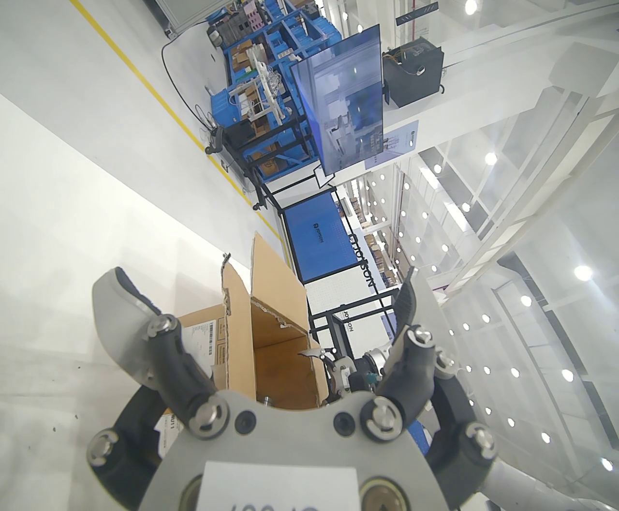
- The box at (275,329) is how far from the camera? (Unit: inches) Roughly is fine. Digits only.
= 20
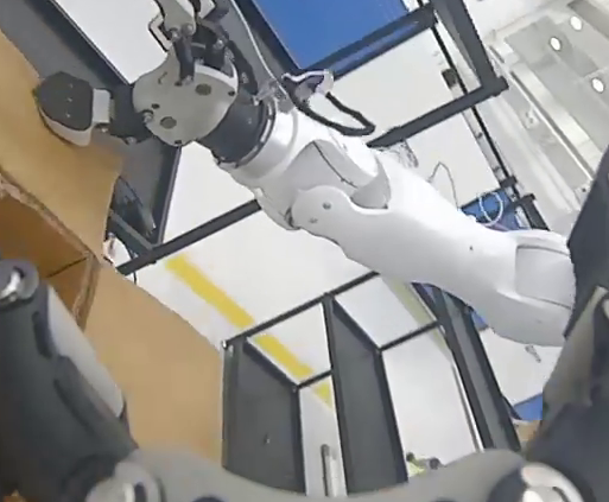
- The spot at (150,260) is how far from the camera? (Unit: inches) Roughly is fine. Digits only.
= 43
